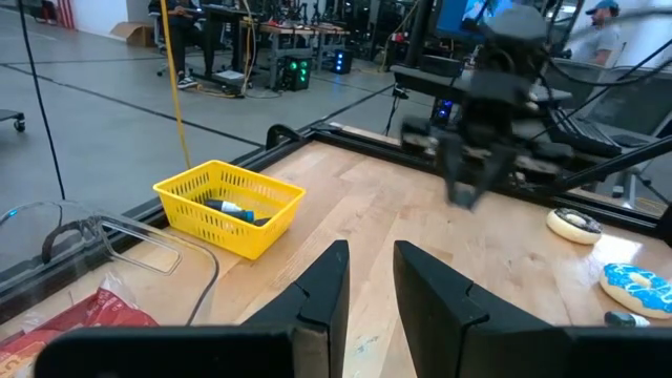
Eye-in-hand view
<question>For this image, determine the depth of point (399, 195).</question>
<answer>About 61.3 centimetres.</answer>
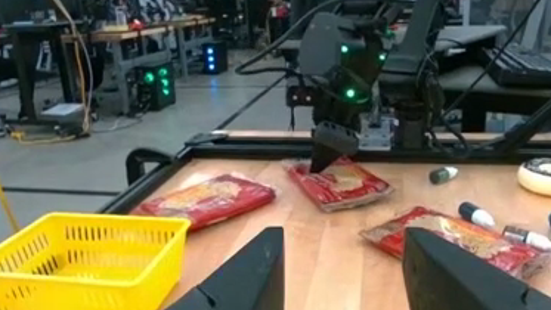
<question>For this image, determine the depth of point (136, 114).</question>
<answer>About 458.2 centimetres.</answer>
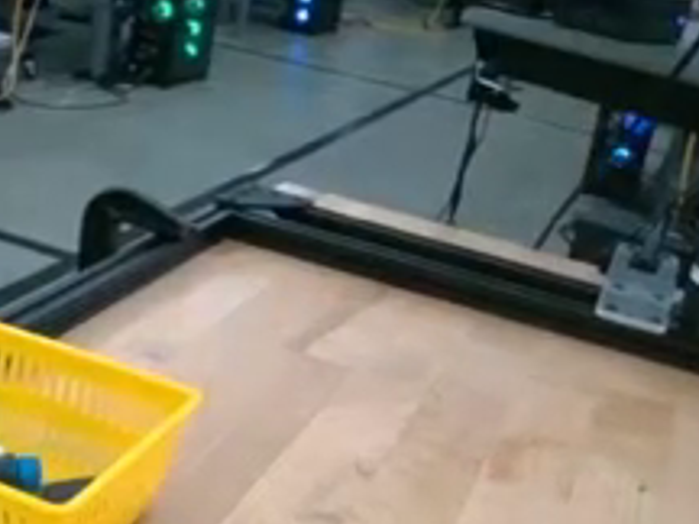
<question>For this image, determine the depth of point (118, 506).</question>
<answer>About 40.0 centimetres.</answer>
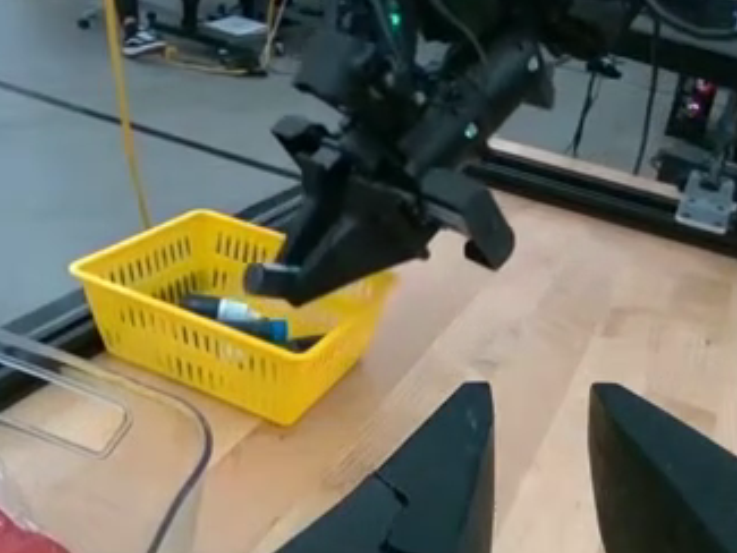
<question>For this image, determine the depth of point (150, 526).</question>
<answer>About 34.5 centimetres.</answer>
